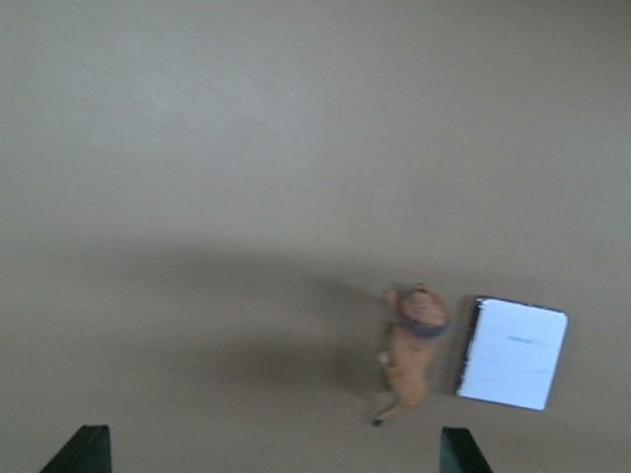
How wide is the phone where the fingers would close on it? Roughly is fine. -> Approx. 8 cm.
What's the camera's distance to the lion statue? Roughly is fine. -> Approx. 41 cm.
